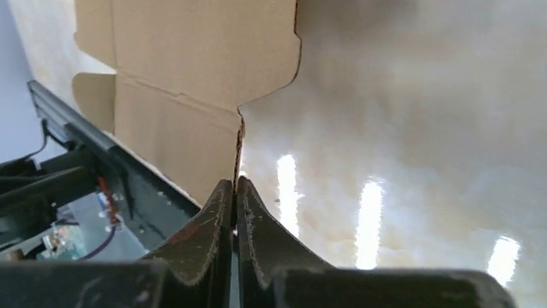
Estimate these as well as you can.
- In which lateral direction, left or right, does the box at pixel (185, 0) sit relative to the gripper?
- The box at pixel (185, 0)? left.
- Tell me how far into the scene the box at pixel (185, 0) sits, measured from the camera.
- 215 millimetres, roughly.
